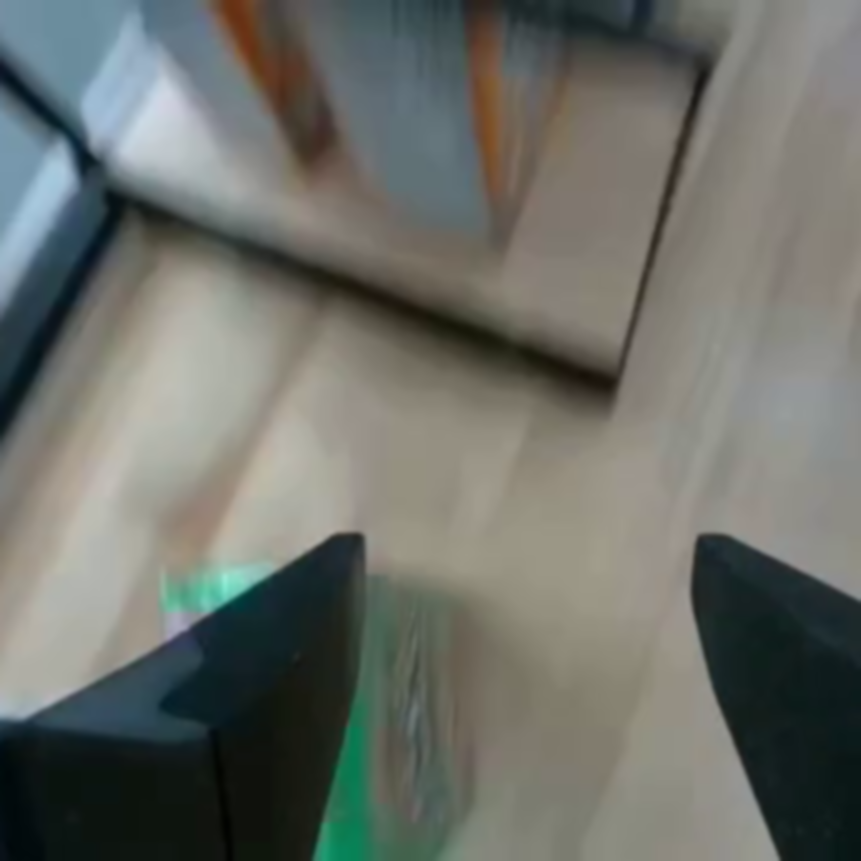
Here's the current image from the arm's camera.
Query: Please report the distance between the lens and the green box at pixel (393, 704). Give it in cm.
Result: 26.2 centimetres
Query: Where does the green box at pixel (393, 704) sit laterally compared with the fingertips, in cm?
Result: left 3.6 centimetres
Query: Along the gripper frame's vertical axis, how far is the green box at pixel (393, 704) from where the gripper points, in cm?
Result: down 11.9 centimetres
